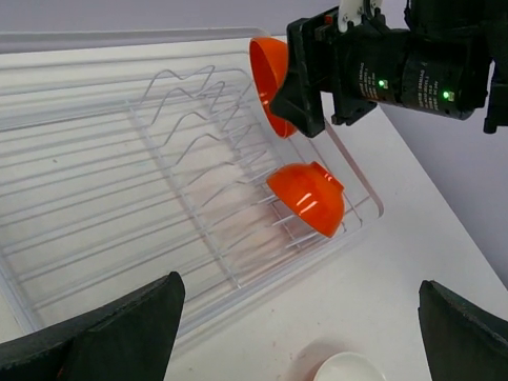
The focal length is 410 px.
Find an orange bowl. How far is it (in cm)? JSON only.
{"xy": [307, 187], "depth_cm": 48.8}
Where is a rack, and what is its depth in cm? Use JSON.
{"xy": [129, 159], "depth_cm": 49.6}
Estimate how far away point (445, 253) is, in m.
0.76
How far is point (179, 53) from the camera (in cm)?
60.8
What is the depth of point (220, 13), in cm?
62.5
